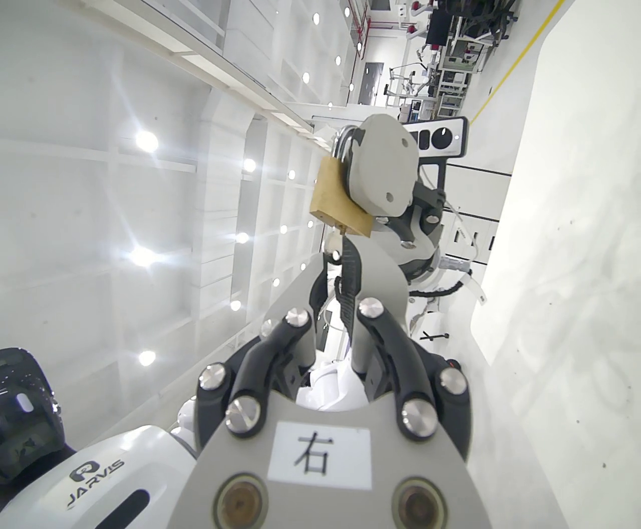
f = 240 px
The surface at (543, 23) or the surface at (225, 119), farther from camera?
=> surface at (225, 119)
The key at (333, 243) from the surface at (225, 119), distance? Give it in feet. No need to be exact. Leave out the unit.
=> 14
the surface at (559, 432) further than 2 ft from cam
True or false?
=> False.
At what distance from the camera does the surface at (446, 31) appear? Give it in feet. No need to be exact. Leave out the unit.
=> 14
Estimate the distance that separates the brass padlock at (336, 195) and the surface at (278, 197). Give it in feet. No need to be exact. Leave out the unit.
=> 18
